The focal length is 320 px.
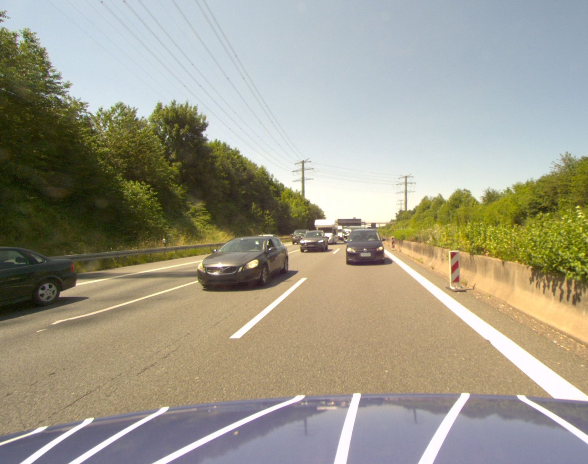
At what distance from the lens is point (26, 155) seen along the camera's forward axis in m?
20.6

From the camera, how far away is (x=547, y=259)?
12.5 ft

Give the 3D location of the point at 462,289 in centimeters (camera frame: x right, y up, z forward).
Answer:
(426, -146, 737)

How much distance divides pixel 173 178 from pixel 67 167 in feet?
52.3

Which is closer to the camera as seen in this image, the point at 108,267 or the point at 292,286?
the point at 292,286

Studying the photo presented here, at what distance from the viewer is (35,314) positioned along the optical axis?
840 cm

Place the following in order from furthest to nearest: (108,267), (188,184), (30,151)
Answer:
1. (188,184)
2. (30,151)
3. (108,267)

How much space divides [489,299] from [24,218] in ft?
75.9

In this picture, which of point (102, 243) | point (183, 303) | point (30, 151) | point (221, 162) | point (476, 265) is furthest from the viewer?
point (221, 162)

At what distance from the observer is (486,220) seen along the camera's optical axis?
193ft

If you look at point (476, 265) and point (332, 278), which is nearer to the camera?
point (476, 265)

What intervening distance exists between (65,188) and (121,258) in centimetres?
987

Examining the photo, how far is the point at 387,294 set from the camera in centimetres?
774

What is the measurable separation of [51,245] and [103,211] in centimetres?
655

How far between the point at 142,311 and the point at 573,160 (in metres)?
51.3

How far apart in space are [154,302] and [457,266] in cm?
756

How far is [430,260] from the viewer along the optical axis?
1231 centimetres

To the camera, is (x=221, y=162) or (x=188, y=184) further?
(x=221, y=162)

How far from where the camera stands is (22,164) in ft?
66.4

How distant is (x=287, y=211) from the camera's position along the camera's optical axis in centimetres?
7103

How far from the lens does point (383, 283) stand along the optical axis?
30.7 ft

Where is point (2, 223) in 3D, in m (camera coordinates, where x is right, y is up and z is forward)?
(-14.07, 0.42, 19.35)

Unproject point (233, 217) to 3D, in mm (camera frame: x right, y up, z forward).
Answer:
(-8217, 2133, 50117)
